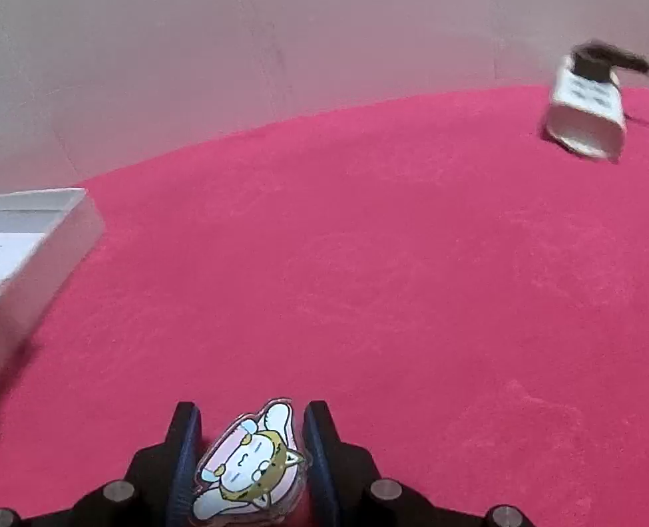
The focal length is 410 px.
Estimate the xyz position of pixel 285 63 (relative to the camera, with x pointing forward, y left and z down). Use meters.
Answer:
(0.297, 0.025, -0.159)

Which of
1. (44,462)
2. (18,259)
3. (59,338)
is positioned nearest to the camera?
(44,462)

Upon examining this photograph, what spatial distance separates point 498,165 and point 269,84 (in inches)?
7.36

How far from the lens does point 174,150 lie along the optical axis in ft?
1.11

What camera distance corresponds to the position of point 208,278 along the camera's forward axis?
0.669ft

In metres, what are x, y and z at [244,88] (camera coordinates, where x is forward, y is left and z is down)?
(0.308, 0.060, -0.143)

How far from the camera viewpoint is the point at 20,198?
0.886ft

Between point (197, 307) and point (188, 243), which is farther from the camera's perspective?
point (188, 243)

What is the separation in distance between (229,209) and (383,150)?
107 millimetres

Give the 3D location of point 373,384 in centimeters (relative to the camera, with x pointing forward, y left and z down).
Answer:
(14.5, -1.9, 4.3)

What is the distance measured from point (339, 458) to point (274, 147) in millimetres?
248

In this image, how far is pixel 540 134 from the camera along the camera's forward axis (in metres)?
0.25

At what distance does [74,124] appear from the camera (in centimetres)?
30.7

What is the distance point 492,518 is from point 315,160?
0.24 meters

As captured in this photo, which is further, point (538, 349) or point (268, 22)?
point (268, 22)

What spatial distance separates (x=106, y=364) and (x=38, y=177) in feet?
0.92

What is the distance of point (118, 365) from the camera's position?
0.566 ft

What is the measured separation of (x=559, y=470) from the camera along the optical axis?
10.6cm

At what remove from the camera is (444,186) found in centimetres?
22.1

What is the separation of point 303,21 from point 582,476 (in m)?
0.32

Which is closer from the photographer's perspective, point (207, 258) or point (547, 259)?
point (547, 259)

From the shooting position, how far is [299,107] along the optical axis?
1.059 feet

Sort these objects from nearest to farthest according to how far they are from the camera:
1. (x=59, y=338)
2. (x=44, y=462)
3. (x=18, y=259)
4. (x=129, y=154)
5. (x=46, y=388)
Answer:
(x=44, y=462), (x=46, y=388), (x=59, y=338), (x=18, y=259), (x=129, y=154)
